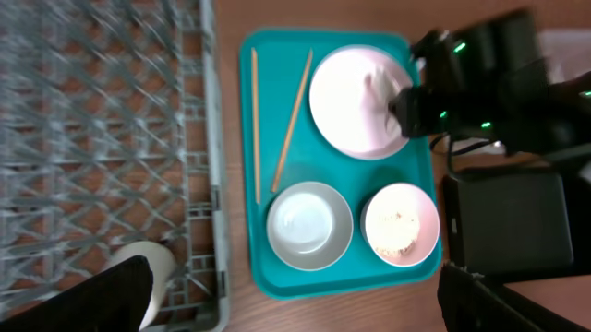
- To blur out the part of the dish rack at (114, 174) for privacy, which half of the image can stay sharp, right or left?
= right
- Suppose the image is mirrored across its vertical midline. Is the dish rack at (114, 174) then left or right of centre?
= right
